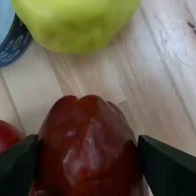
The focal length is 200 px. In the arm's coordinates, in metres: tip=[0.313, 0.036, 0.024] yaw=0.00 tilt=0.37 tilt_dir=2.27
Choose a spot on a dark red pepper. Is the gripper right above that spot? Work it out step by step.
Dark red pepper: at (86, 157)
Where the gripper would land: (88, 142)
Gap right in the picture ≈ 0.002 m
Gap up in the picture ≈ 0.000 m
Picture right, in the arm's axes = (cos(yaw), sin(yaw)) = (cos(0.00), sin(0.00)) = (1.000, 0.000)
Picture up, in the arm's axes = (-sin(yaw), cos(yaw)) = (0.000, 1.000)
Move = gap right × picture right + gap up × picture up = 0.002 × (1.000, 0.000) + 0.000 × (0.000, 1.000) = (0.002, 0.000) m
Target = tip + move = (0.313, 0.036) + (0.002, 0.000) = (0.315, 0.036) m
Length of the move = √(0.002² + 0.000²) = 0.002 m
Lined up (within 0.02 m)? 0.002 < 0.02, so yes
